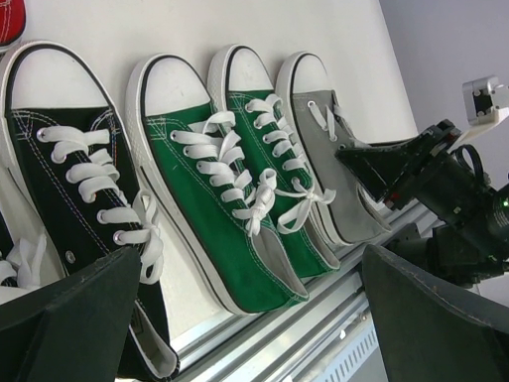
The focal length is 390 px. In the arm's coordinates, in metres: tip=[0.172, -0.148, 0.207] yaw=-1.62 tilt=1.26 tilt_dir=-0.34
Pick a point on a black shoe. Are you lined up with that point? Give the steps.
Black shoe: at (62, 143)
Spot straight below the gripper: (79, 283)
Gap right in the picture: about -0.039 m
Gap up in the picture: about 0.084 m
Picture right, in the arm's axes = (cos(yaw), sin(yaw)) = (cos(-1.62), sin(-1.62)) = (-0.049, -0.999)
Picture up, in the arm's axes = (-sin(yaw), cos(yaw)) = (0.999, -0.049)
Move = gap right * picture right + gap up * picture up = -0.039 * (-0.049, -0.999) + 0.084 * (0.999, -0.049) = (0.086, 0.035) m
Target = tip + move = (0.172, -0.148) + (0.086, 0.035) = (0.258, -0.113) m
Distance to move = sqrt(0.086^2 + 0.035^2) = 0.093 m
Lined up (within 0.02 m)? 0.093 >= 0.02, so no
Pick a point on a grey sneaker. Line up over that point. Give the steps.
Grey sneaker: at (348, 220)
Spot straight below the gripper: (79, 283)
Gap right in the picture: about 0.309 m
Gap up in the picture: about 0.092 m
Picture right, in the arm's axes = (cos(yaw), sin(yaw)) = (cos(-1.62), sin(-1.62)) = (-0.049, -0.999)
Picture up, in the arm's axes = (-sin(yaw), cos(yaw)) = (0.999, -0.049)
Move = gap right * picture right + gap up * picture up = 0.309 * (-0.049, -0.999) + 0.092 * (0.999, -0.049) = (0.077, -0.313) m
Target = tip + move = (0.172, -0.148) + (0.077, -0.313) = (0.249, -0.461) m
Distance to move = sqrt(0.077^2 + (-0.313)^2) = 0.322 m
Lined up before the move (within 0.02 m)? 0.322 >= 0.02, so no
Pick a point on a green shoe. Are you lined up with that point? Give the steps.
Green shoe: at (240, 86)
Spot straight below the gripper: (79, 283)
Gap right in the picture: about 0.121 m
Gap up in the picture: about 0.199 m
Picture right, in the arm's axes = (cos(yaw), sin(yaw)) = (cos(-1.62), sin(-1.62)) = (-0.049, -0.999)
Picture up, in the arm's axes = (-sin(yaw), cos(yaw)) = (0.999, -0.049)
Move = gap right * picture right + gap up * picture up = 0.121 * (-0.049, -0.999) + 0.199 * (0.999, -0.049) = (0.193, -0.131) m
Target = tip + move = (0.172, -0.148) + (0.193, -0.131) = (0.365, -0.279) m
Distance to move = sqrt(0.193^2 + (-0.131)^2) = 0.233 m
Lined up (within 0.02 m)? 0.233 >= 0.02, so no
